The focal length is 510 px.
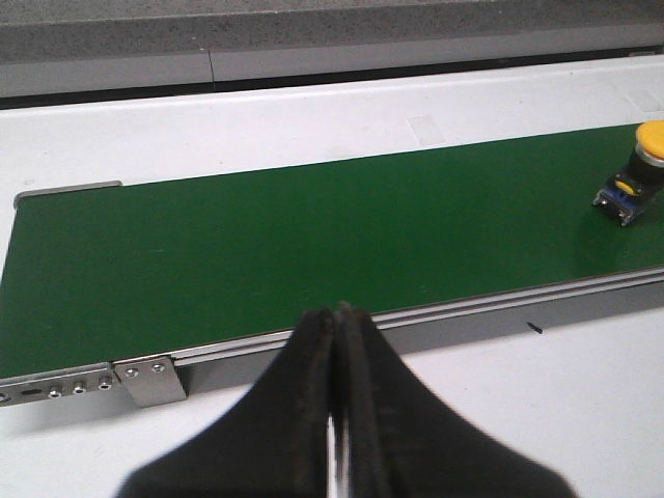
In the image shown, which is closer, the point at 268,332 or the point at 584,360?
the point at 268,332

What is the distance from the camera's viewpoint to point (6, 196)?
47.9 cm

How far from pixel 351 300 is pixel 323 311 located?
234mm

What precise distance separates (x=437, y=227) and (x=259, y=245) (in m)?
0.134

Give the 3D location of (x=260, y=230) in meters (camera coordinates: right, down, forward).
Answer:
(-0.054, 0.004, 0.379)

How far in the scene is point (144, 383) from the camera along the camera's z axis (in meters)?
0.333

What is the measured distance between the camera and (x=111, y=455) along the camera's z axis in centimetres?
34.2

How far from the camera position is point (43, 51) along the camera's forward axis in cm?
51.1

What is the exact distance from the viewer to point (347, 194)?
0.405 m

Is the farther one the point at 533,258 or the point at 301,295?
the point at 533,258

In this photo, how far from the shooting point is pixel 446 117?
58.0 centimetres

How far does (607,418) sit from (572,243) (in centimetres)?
12.8

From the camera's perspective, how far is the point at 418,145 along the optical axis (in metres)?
0.550

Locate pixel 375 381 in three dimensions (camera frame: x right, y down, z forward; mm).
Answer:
(7, 25, 83)

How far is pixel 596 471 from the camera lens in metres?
0.347

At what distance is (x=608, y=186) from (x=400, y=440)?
38.2 centimetres

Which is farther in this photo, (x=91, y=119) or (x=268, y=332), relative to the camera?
(x=91, y=119)

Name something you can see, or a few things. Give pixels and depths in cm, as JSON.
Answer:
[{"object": "metal bracket", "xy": [151, 378], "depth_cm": 32.9}, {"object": "yellow button", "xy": [635, 172], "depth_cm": 36.8}]
